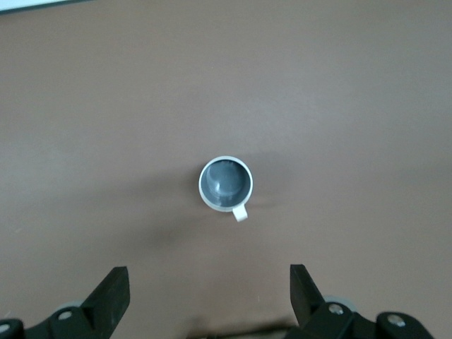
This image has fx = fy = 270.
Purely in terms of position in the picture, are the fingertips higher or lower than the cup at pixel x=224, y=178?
lower
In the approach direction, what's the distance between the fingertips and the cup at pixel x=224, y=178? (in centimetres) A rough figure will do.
34
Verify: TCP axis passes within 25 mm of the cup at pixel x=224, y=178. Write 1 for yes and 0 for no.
1
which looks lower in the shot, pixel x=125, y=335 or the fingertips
pixel x=125, y=335
